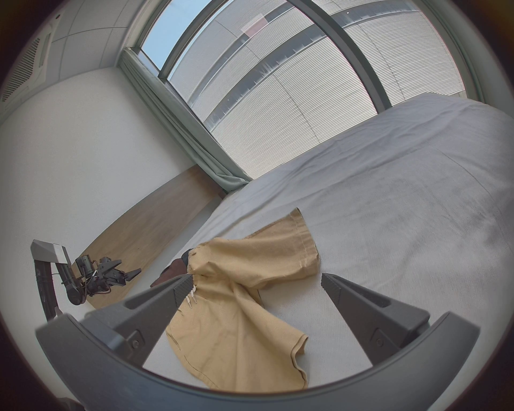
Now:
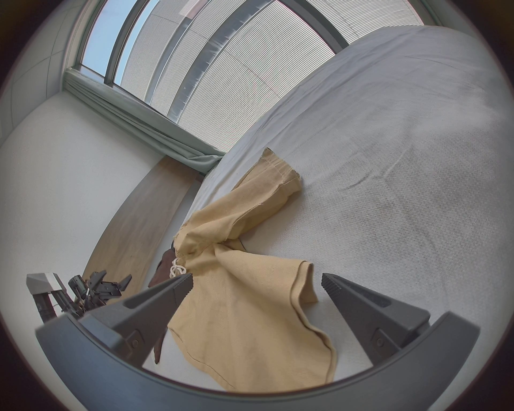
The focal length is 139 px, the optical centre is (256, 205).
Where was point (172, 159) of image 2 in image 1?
[201, 170]
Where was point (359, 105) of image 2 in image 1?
[385, 205]
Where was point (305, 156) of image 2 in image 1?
[328, 237]
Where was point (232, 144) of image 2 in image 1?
[261, 173]
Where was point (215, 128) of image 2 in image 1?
[249, 154]
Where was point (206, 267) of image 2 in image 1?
[219, 296]
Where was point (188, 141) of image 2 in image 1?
[221, 158]
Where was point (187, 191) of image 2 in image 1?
[207, 203]
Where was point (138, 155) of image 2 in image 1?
[172, 156]
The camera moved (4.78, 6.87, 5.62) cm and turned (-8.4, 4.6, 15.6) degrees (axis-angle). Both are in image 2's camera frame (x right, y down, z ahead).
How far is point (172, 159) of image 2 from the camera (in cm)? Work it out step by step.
Match in image 1: (201, 170)
Lens distortion: too large to triangulate
Depth ≈ 121.4 cm
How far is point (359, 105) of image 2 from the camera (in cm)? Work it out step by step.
Match in image 1: (385, 205)
Lens distortion: too large to triangulate
Depth ≈ 16.3 cm
